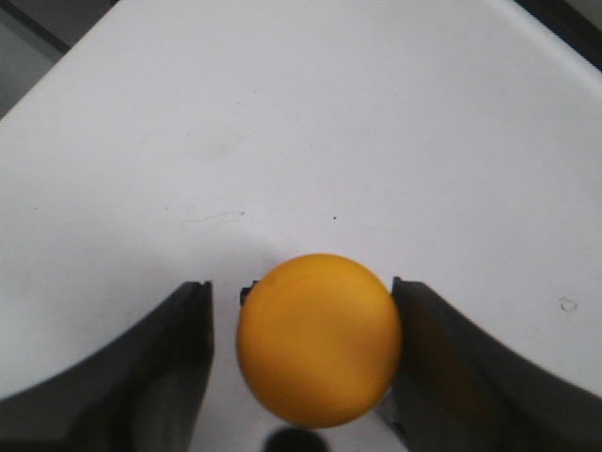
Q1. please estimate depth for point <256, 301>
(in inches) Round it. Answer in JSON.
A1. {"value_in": 4}

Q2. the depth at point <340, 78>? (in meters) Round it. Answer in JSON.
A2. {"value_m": 0.21}

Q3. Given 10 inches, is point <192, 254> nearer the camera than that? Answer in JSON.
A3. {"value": true}

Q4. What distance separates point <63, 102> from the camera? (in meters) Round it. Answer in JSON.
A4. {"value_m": 0.18}

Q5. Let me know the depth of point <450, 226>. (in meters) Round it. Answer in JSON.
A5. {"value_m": 0.21}

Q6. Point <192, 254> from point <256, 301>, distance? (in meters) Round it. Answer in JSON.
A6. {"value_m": 0.08}

